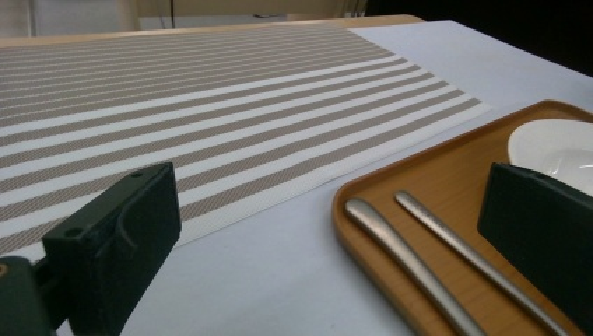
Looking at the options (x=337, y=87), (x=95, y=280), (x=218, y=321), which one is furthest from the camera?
(x=337, y=87)

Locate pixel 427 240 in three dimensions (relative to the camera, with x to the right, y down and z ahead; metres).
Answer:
(0.084, 0.046, 0.194)

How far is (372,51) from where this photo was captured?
1.439 ft

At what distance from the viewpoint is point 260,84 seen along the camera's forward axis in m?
0.313

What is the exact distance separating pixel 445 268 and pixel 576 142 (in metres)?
0.185

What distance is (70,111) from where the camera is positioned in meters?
0.236

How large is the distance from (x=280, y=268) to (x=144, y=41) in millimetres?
322

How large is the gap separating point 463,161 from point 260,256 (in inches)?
7.74

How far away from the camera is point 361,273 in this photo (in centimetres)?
17.2

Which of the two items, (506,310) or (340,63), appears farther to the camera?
(340,63)

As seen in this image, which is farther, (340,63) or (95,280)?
(340,63)

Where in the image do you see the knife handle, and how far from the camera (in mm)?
[392, 245], 177 mm

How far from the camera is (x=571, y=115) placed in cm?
36.0

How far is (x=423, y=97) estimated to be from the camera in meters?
0.351

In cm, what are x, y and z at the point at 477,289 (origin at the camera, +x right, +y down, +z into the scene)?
(10.4, 7.0, 17.3)

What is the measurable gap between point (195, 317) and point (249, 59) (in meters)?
0.290

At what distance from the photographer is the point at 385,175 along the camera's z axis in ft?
0.739

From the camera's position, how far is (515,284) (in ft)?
0.567
